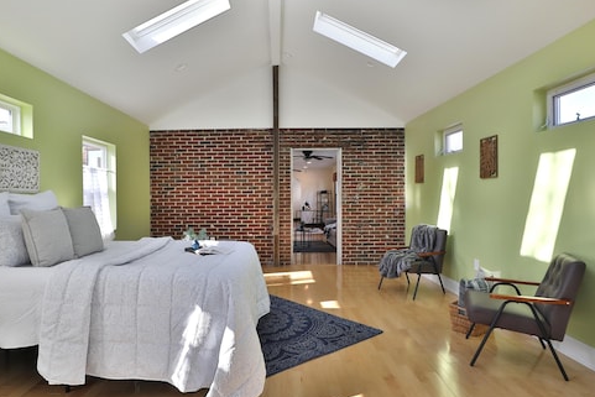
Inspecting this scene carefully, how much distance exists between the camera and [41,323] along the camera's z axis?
2336 millimetres

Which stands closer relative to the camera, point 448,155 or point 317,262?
point 448,155

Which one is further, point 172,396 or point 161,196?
point 161,196

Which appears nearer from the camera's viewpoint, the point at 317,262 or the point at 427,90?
the point at 427,90

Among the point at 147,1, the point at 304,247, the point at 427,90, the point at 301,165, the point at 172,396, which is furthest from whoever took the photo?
the point at 301,165

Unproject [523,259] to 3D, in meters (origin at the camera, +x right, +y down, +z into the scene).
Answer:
(1.97, 0.53, 3.79)

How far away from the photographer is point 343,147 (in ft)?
22.9

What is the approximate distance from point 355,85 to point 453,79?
71.2 inches

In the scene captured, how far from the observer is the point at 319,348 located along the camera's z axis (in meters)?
3.29

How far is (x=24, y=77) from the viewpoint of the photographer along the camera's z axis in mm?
3424

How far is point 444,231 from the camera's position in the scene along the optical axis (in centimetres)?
511

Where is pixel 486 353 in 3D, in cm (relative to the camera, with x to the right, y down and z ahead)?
(143, 117, 327)

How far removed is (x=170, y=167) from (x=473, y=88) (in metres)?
4.64

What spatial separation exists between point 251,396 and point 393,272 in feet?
9.94

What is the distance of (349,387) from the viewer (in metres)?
2.65

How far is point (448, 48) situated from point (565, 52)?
1.09m

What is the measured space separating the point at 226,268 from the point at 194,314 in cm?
38

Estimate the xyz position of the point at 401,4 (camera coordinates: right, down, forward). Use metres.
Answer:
(0.89, -1.67, 3.61)

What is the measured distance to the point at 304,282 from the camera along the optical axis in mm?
5672

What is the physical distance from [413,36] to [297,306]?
2978 millimetres

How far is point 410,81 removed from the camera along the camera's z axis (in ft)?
17.2

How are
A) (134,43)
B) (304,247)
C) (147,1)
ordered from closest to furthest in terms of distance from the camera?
1. (147,1)
2. (134,43)
3. (304,247)

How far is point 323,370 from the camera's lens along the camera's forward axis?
2908 millimetres
